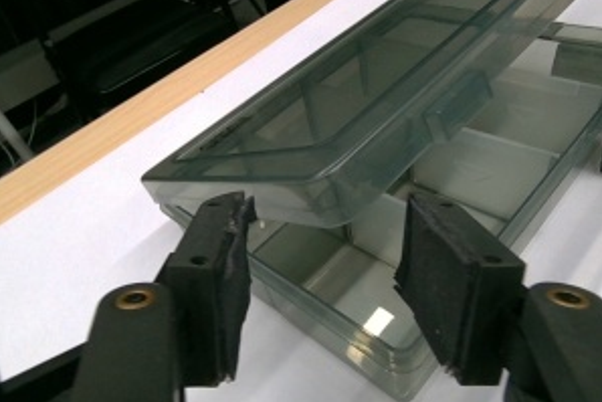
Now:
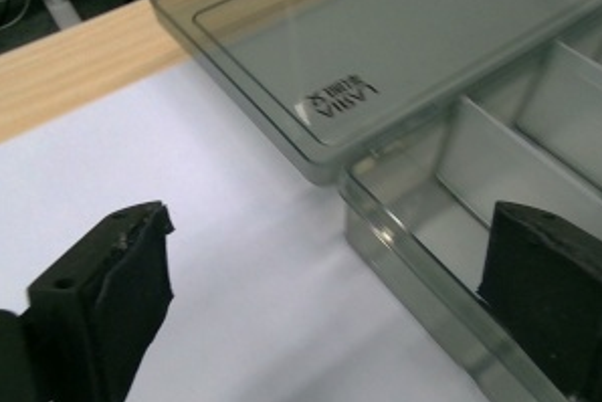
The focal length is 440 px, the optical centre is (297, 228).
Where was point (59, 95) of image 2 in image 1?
[4, 218]
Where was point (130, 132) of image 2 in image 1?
[47, 223]
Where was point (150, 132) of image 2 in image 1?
[61, 219]
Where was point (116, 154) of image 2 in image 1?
[36, 240]
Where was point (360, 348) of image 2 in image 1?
hidden
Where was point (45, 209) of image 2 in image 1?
out of view
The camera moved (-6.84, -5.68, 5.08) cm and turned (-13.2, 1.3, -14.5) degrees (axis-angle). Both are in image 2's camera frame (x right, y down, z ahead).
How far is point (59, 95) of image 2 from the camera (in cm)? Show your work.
In image 1: (4, 218)
Lens distortion: small
Without the rotation = (4, 218) rotated by (13.2, -1.3, 14.5) degrees = (-1, 33)
Parallax in y = 33 - 95 = -62 px
Pixels from centre = 33 - 228 = -195 px
Depth = (focal length · move down - pixels from centre · move ahead) / parallax = (440 · (-5.68) - (-195) · 5.08) / (-62) = (-2499.2 - (-990.6)) / (-62) = -1508.6 / (-62) = 24.3 cm
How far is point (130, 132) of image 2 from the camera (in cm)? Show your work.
In image 1: (47, 223)
Lens distortion: small
Without the rotation = (47, 223) rotated by (13.2, -1.3, 14.5) degrees = (44, 51)
Parallax in x = 44 - 130 = -86 px
Pixels from centre = 44 - 297 = -253 px
Depth = (focal length · move right - pixels from centre · move ahead) / parallax = (440 · (-6.84) - (-253) · 5.08) / (-86) = (-3009.6 - (-1285.24)) / (-86) = -1724.36 / (-86) = 20.1 cm
